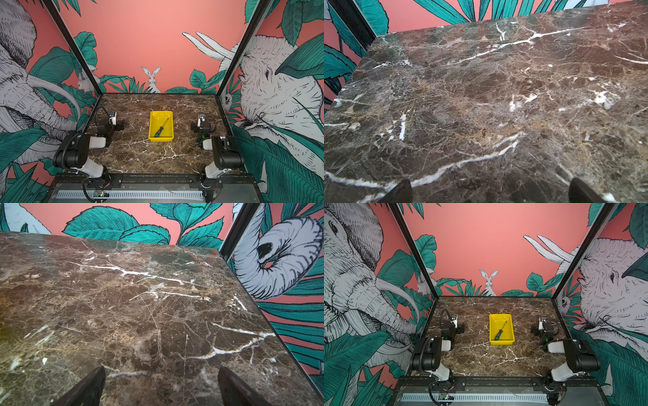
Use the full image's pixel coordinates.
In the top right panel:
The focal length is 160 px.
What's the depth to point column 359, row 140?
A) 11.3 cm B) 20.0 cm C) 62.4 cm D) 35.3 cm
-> B)
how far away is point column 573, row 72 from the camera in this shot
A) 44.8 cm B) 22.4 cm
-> B)
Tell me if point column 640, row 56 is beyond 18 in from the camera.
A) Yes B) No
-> B)
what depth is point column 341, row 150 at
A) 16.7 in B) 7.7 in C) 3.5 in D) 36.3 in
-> B)
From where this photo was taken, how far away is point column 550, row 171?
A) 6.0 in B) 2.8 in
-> A)
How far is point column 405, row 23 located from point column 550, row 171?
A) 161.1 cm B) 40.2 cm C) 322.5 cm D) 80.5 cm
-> B)
